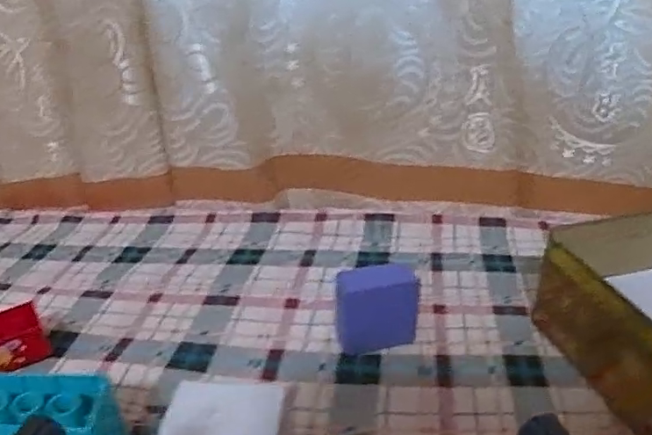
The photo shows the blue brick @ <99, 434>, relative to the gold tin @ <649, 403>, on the left.
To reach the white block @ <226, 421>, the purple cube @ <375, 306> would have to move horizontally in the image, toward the left.
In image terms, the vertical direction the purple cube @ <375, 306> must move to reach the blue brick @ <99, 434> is down.
